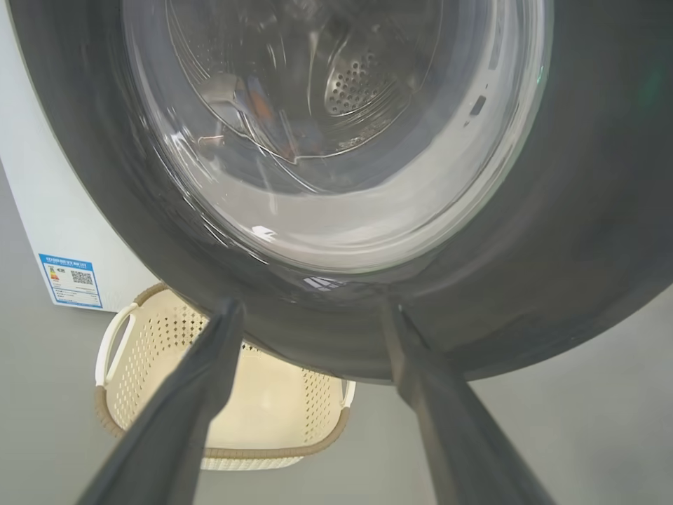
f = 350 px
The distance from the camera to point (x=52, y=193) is 34.2 cm.
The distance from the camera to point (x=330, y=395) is 44.4 cm.
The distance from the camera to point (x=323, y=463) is 46.5 cm.
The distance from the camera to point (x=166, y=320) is 45.9 cm.
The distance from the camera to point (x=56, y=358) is 44.1 cm.
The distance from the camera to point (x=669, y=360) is 92.9 cm.
